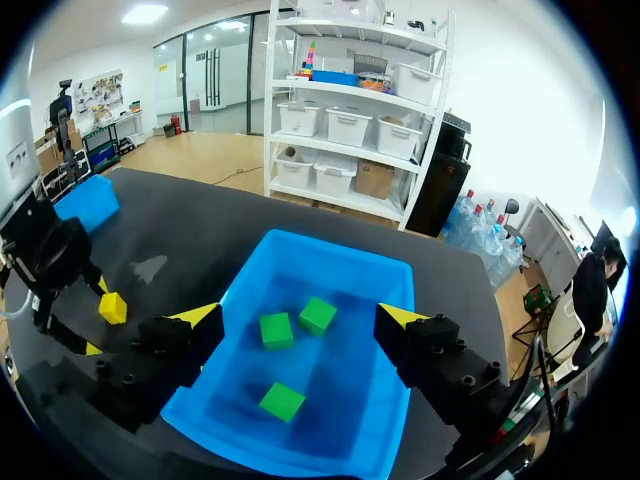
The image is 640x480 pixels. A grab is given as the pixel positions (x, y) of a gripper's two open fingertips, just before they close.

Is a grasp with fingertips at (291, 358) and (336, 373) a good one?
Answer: No

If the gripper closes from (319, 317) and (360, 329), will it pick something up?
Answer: No

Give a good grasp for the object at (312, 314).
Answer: [[296, 311], [336, 333]]

